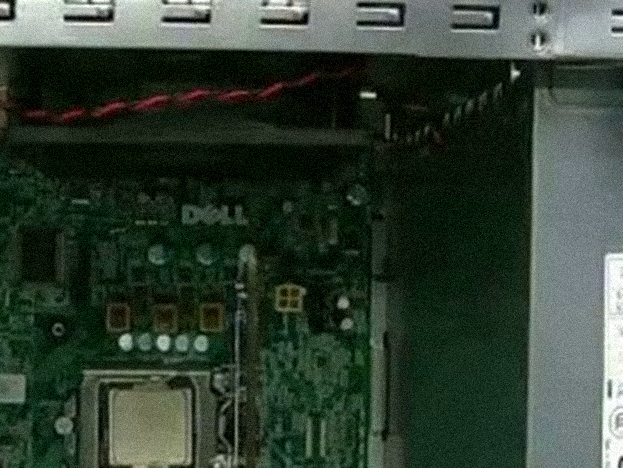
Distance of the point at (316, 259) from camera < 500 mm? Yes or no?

Yes

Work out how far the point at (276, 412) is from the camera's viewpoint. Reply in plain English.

Maybe 363 mm.

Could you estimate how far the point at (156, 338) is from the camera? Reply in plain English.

About 356 mm from the camera.

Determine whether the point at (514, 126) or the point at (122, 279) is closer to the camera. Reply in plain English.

That would be the point at (514, 126).

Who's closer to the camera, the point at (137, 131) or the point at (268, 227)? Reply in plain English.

I'd say the point at (137, 131).

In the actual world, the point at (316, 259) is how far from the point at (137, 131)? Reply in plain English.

That's roughly 162 mm.

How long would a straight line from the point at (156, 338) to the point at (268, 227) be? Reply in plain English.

Roughly 63 mm in a straight line.

